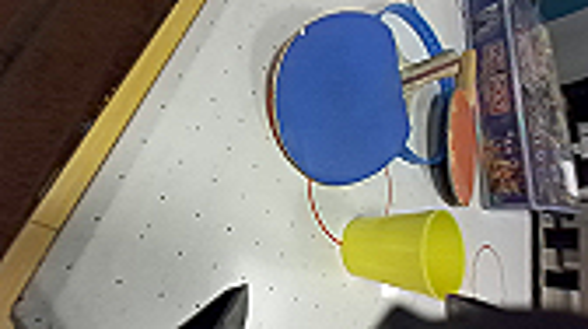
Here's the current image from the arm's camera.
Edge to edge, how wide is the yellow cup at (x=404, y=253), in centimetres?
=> 5.4 centimetres.
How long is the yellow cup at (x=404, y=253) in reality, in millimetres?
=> 107 millimetres.
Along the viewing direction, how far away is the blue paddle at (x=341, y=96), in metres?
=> 0.290 metres.
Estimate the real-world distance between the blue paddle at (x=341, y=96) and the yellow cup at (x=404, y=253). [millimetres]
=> 145 millimetres.
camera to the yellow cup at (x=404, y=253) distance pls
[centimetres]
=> 24.5 centimetres.
